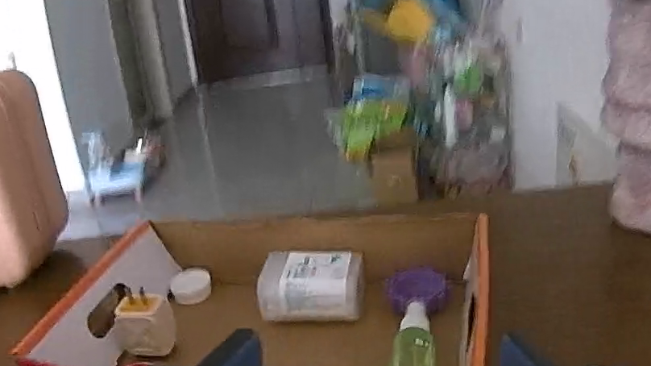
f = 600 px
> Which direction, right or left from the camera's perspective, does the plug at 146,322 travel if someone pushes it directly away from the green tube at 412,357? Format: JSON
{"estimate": "left"}
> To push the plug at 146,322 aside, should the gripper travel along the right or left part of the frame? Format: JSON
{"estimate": "left"}
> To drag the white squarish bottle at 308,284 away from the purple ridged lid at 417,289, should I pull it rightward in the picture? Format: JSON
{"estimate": "no"}
